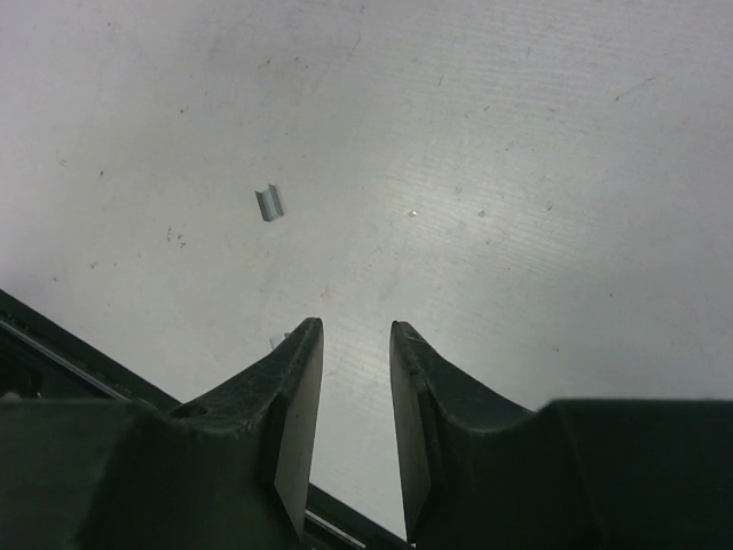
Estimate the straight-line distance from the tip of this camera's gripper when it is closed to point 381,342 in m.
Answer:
0.143

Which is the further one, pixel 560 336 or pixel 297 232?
pixel 297 232

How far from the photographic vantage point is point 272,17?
0.332m

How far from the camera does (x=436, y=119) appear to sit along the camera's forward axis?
283 millimetres

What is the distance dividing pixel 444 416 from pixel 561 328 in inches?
8.09

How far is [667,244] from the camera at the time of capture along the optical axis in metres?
0.234

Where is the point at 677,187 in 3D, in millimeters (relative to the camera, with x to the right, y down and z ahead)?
(164, -45, 234)

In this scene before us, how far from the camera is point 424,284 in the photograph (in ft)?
0.921

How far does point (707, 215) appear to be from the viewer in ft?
0.750

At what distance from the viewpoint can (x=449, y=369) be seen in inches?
3.88

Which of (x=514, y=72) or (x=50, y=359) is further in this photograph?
(x=50, y=359)

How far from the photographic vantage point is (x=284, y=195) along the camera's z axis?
1.053 ft

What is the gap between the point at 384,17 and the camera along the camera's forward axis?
0.299 metres

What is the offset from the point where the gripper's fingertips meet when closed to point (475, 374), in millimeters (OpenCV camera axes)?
(69, 41, 117)

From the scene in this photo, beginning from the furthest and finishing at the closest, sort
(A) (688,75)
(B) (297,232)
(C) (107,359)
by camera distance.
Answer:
(C) (107,359) → (B) (297,232) → (A) (688,75)

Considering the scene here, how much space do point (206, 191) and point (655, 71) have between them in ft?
0.989

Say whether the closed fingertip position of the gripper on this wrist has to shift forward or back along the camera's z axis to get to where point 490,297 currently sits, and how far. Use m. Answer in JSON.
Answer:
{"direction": "forward", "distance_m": 0.117}

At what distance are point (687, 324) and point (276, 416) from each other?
0.783 feet

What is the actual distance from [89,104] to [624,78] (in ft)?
1.381

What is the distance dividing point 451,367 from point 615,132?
0.212 metres

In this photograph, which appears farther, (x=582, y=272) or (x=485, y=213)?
(x=485, y=213)

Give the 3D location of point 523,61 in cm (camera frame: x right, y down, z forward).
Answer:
(9.5, -12.6, 26.5)

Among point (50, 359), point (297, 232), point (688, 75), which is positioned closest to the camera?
point (688, 75)

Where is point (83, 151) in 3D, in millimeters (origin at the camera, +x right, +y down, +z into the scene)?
(-252, -109, 400)

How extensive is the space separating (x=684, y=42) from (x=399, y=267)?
0.641 ft

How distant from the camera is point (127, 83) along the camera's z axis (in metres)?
0.384

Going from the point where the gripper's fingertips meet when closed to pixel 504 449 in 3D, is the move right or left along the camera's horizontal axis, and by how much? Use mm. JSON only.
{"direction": "right", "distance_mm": 17}
